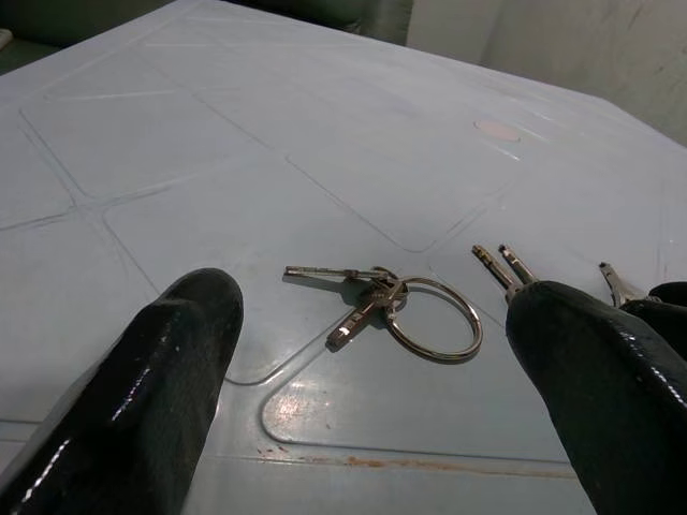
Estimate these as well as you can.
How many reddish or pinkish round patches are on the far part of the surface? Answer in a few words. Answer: Just one patch.
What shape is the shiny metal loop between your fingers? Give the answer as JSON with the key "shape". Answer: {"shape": "round"}
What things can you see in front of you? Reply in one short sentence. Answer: I can see metal keys, a metal ring and my dark gripper fingers over a pale grey surface.
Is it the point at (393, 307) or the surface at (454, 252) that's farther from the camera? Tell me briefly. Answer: The surface at (454, 252), by depth.
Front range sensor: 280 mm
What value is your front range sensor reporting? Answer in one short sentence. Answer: My front range sensor is reporting 280 mm.
